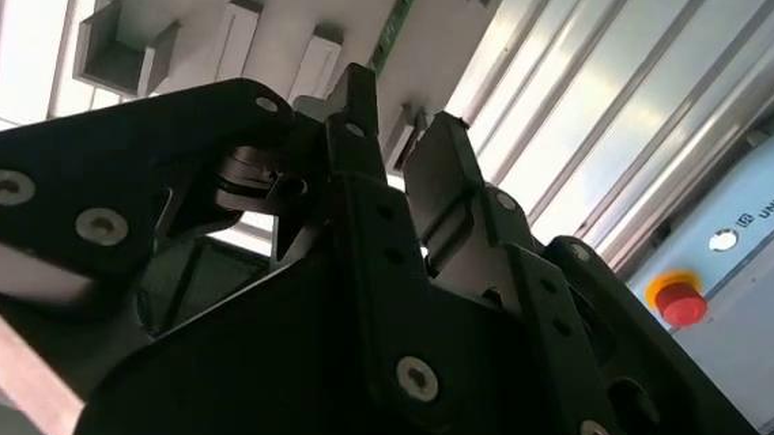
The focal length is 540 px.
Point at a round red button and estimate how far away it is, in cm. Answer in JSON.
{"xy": [682, 306], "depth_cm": 34.5}
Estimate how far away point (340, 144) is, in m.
0.112
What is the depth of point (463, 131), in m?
0.150
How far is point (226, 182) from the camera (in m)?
0.108
